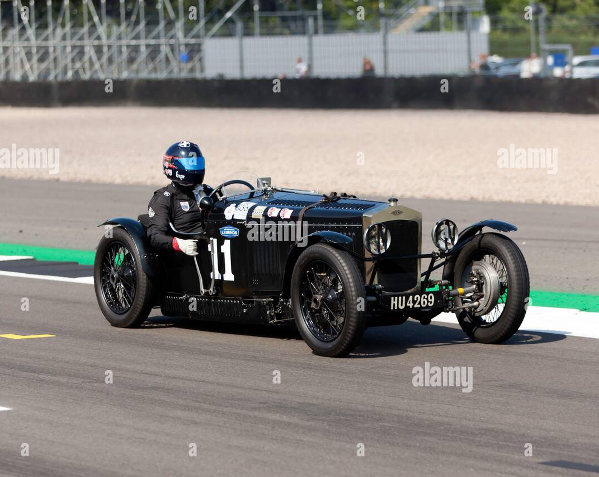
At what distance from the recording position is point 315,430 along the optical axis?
6796 mm

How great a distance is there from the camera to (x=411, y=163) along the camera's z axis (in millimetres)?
22939

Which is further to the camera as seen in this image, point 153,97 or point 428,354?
point 153,97

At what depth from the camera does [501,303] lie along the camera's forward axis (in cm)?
915

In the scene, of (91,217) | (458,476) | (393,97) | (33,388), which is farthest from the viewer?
(393,97)

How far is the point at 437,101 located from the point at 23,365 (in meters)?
25.5

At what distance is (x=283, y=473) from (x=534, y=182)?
14698 mm

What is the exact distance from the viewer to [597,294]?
37.9 feet

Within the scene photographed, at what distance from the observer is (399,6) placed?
56286 millimetres

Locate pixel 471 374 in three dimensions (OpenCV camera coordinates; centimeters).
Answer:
(112, 89, 817)

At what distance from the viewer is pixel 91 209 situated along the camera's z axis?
18629 millimetres

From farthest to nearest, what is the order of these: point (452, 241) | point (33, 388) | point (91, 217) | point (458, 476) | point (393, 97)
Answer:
point (393, 97) → point (91, 217) → point (452, 241) → point (33, 388) → point (458, 476)

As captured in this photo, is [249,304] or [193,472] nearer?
[193,472]

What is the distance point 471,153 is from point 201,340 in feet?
50.2

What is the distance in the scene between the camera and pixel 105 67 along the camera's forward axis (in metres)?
50.1

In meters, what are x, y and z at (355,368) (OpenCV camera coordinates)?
(0.37, 0.87, 8.37)

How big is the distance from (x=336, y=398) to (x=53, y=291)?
513cm

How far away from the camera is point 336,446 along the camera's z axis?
6.48 m

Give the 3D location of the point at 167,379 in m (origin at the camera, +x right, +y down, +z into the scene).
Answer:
(-0.86, 0.92, 8.08)

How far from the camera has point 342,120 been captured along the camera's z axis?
32.2 m

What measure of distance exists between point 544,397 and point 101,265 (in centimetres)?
421

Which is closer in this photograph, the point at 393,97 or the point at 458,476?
the point at 458,476

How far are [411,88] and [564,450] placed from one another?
27.6 m
